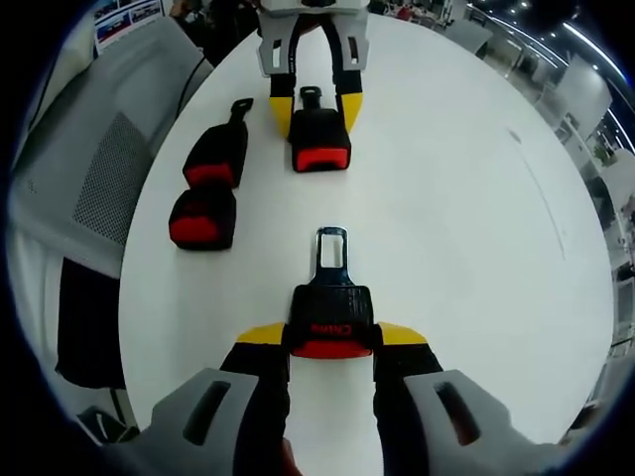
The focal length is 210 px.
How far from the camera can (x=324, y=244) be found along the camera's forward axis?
15.8 cm

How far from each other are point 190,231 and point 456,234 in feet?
0.761

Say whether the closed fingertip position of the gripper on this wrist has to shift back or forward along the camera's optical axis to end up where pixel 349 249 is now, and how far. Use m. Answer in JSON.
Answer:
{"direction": "forward", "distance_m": 0.037}

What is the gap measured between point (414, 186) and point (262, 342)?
189mm

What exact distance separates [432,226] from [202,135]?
24.1 centimetres

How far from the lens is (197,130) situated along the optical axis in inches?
8.41

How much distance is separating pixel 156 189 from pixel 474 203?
36.0 centimetres

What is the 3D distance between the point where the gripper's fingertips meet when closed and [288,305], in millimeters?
37

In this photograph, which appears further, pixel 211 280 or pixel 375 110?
pixel 375 110

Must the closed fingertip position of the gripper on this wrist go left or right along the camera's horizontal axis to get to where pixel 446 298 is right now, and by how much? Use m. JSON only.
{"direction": "right", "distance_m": 0.100}

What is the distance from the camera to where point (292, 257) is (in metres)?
0.157

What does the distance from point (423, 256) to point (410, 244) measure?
0.015 metres

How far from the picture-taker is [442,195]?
0.193 meters

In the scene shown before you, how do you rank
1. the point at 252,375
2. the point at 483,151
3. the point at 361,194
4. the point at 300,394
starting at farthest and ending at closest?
1. the point at 483,151
2. the point at 361,194
3. the point at 300,394
4. the point at 252,375

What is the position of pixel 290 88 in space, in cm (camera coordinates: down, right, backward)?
(-13.3, -3.0, -15.1)

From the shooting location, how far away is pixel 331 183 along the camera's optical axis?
18.6 cm

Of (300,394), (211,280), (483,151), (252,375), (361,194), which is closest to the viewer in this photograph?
(252,375)

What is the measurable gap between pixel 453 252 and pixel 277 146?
0.204 meters

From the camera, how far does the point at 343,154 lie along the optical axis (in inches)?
6.67

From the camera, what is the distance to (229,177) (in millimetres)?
157

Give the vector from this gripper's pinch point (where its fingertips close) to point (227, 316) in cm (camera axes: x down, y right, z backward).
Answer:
(-0.4, -7.4, -1.0)

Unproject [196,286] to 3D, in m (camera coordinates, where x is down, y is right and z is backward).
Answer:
(0.038, -0.100, -0.142)

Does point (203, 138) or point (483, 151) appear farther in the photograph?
point (483, 151)

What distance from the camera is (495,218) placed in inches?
7.47

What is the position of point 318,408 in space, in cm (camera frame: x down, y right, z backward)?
(12.0, -0.3, -11.3)

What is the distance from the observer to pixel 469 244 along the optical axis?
17.2cm
